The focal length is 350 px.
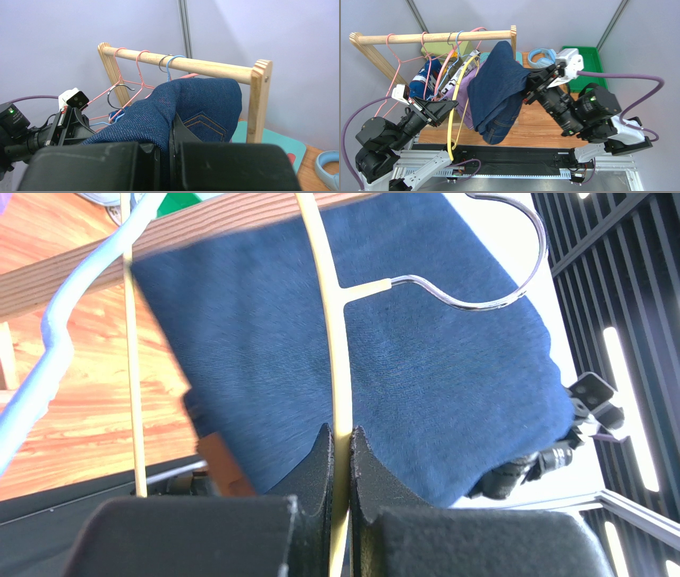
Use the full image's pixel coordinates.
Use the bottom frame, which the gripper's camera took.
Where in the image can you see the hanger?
(339, 338)

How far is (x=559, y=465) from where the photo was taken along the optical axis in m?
0.40

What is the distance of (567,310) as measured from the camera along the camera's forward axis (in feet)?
9.66

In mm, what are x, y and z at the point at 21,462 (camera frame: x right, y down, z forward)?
(-432, 99, 456)

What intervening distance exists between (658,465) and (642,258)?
132.5 cm

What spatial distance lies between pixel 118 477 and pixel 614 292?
9.576 feet

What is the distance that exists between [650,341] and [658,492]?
41.25 inches

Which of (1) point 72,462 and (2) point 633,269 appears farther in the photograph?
(2) point 633,269

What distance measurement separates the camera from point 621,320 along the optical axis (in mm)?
2297

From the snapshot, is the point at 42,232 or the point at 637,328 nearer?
the point at 42,232

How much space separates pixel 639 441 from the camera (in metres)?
2.37

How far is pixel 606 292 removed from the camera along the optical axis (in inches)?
93.18

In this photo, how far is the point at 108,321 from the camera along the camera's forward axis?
2.125 ft

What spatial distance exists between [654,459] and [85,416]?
3045 millimetres

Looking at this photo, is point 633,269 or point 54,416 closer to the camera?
point 54,416

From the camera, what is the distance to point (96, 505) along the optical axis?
54.0cm

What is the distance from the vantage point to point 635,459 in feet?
8.09

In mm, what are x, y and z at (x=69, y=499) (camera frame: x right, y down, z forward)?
(-409, 164, 506)
